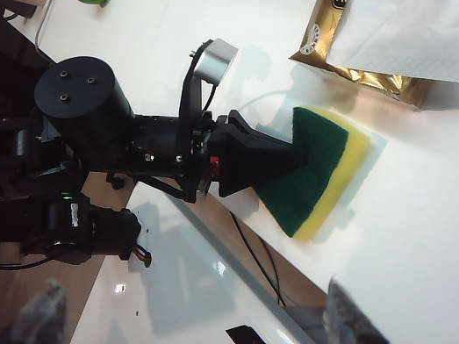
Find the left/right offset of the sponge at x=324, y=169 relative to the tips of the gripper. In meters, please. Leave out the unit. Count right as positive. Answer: 0.076
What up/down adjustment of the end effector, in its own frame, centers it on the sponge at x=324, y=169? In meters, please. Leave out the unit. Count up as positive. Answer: -0.112
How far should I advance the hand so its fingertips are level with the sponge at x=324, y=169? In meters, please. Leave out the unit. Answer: 0.197
